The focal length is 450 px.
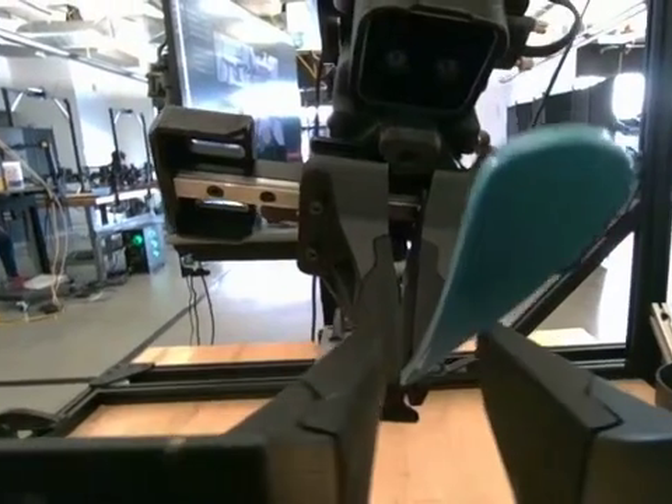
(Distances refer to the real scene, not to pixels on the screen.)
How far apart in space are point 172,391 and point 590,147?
2.100ft

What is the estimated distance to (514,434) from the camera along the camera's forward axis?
0.08 metres

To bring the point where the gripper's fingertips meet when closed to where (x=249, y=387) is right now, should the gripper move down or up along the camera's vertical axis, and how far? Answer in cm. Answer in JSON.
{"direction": "down", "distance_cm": 15.8}

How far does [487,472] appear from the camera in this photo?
42.6 cm

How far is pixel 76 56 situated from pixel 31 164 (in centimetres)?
134.2

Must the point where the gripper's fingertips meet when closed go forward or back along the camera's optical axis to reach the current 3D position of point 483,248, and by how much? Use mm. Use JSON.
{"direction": "back", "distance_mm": 31}

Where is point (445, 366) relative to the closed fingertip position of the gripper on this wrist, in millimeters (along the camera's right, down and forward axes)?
(129, 136, 498)

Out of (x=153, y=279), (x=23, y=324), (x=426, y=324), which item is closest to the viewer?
(x=426, y=324)

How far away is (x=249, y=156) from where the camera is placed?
0.610 feet

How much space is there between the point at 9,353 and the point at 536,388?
3.76 meters

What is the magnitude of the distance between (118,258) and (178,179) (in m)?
5.16

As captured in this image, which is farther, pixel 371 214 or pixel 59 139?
pixel 59 139

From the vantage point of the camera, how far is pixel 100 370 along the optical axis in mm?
2762

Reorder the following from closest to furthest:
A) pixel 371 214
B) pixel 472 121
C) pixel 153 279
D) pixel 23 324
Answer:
1. pixel 371 214
2. pixel 472 121
3. pixel 23 324
4. pixel 153 279

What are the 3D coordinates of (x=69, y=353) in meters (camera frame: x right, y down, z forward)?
(-1.675, 0.644, 3.033)

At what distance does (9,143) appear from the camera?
4.19m

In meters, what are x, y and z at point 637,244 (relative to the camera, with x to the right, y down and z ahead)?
(0.381, -0.010, 0.534)

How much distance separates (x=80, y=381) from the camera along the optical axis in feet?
8.66

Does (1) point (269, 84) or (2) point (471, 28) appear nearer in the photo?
(2) point (471, 28)

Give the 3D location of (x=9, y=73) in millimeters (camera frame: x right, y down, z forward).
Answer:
(-3266, -1797, 4913)

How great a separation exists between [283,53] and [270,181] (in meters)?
1.40

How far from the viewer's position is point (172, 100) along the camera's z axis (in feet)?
3.26

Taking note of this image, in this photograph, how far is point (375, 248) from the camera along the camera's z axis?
0.15 metres

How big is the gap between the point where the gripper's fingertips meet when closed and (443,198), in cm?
7.1

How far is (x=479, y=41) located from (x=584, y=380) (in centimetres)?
12.6

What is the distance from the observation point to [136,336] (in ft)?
10.64

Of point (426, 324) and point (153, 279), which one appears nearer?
point (426, 324)
